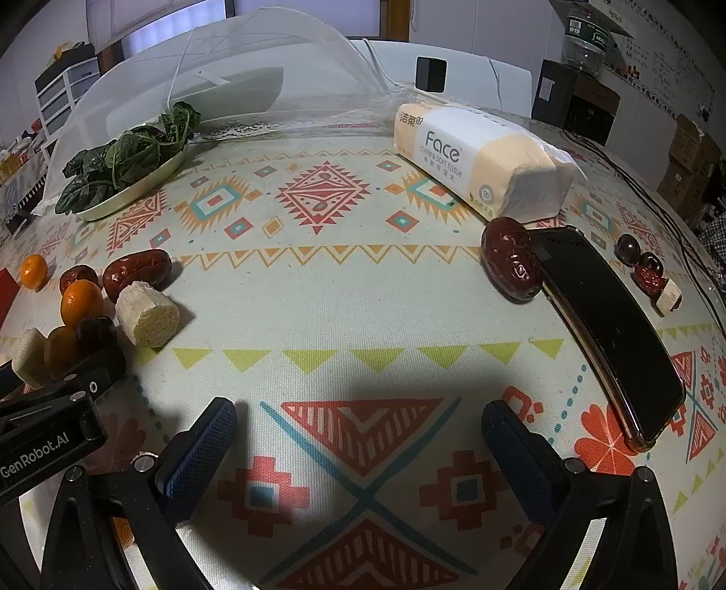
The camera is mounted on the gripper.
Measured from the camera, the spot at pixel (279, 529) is 8.0 centimeters away.
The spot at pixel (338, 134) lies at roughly 30.5 centimeters from the camera.
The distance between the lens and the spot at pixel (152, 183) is 23.9 centimeters.
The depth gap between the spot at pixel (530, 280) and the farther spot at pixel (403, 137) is 10.0 centimeters.
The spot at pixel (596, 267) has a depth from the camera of 15.7 centimeters.
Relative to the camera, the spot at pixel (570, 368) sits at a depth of 12.3 centimeters.
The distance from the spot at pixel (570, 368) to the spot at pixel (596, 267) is 8.6 centimeters.
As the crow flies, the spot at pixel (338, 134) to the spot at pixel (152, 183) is 21.5 centimeters.
